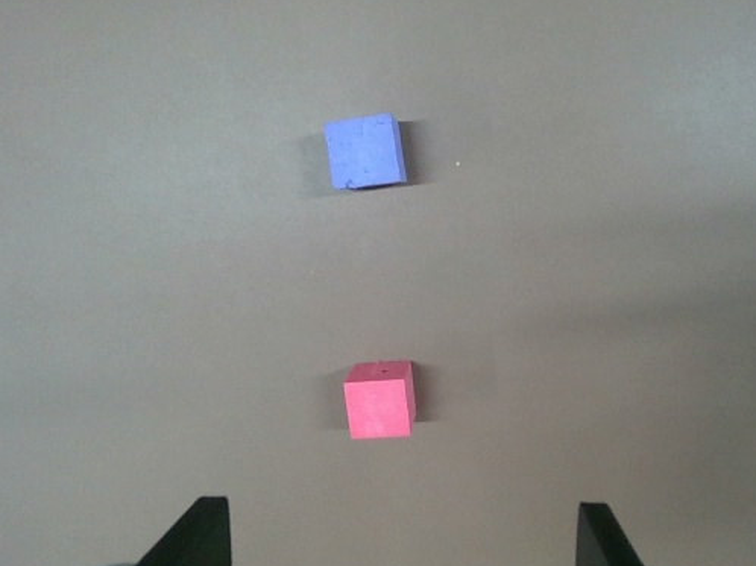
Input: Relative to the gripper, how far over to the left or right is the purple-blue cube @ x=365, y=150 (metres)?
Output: 0.06 meters left
